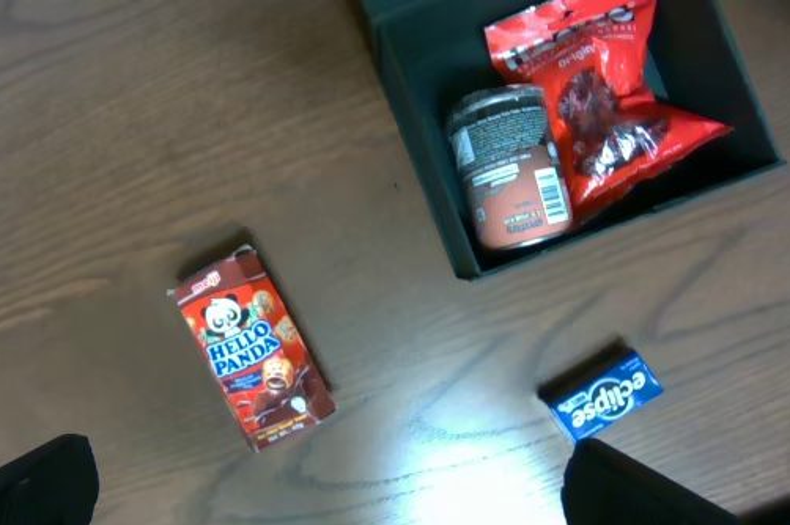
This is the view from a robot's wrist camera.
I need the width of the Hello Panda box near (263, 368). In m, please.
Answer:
approximately 0.07 m
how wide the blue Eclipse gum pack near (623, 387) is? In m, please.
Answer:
approximately 0.03 m
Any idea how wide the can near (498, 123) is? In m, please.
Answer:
approximately 0.06 m
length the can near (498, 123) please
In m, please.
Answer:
approximately 0.10 m
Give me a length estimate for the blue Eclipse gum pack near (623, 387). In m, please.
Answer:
approximately 0.08 m
